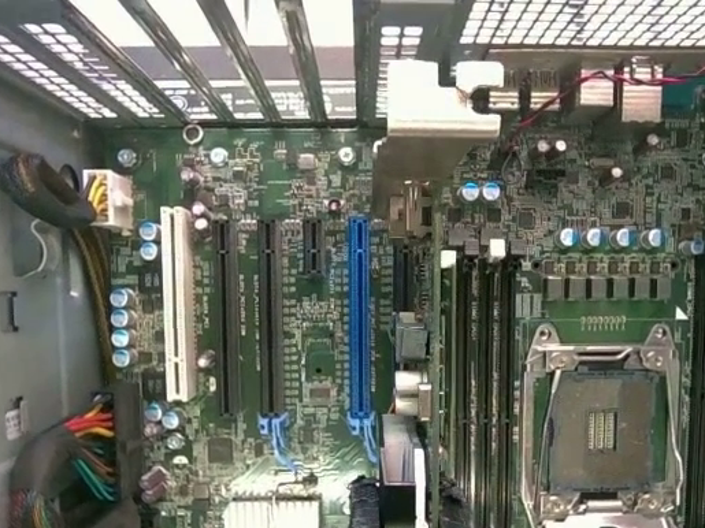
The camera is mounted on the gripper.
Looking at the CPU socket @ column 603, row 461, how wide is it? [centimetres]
Side to side, the width of the CPU socket @ column 603, row 461 is about 7.5 centimetres.
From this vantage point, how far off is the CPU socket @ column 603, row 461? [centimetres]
The distance from the camera to the CPU socket @ column 603, row 461 is 25.9 centimetres.
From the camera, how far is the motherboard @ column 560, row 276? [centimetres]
The range from the camera to the motherboard @ column 560, row 276 is 24.9 centimetres.
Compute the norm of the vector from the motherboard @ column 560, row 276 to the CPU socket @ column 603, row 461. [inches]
The vector from the motherboard @ column 560, row 276 to the CPU socket @ column 603, row 461 has a length of 3.6 inches.
